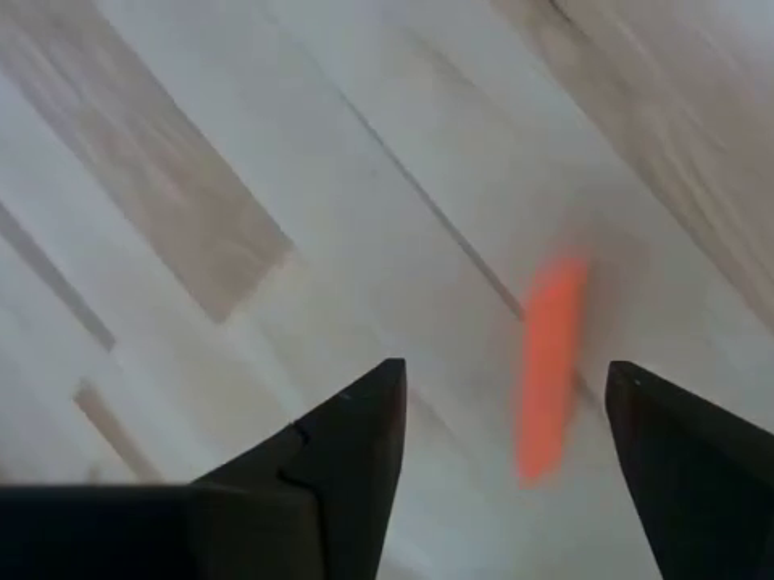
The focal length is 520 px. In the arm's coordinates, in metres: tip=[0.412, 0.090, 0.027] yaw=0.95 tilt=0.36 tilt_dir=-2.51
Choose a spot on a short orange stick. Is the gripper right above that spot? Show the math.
Short orange stick: pixel (550, 387)
Where the gripper would land: (541, 327)
Gap right in the image ≈ 0.004 m
Gap up in the image ≈ -0.017 m
Image right, in the arm's axes = (cos(yaw), sin(yaw)) = (cos(0.95), sin(0.95)) = (0.582, 0.813)
Image up, in the arm's axes = (-sin(yaw), cos(yaw)) = (-0.813, 0.582)
Move = gap right × image right + gap up × image up = 0.004 × (0.582, 0.813) + (-0.017) × (-0.813, 0.582) = (0.016, -0.007) m
Target = tip + move = (0.412, 0.090) + (0.016, -0.007) = (0.428, 0.083) m
Distance to move = √(0.016² + (-0.007)²) = 0.017 m
Lined up (within 0.02 m)? 0.017 < 0.02, so yes
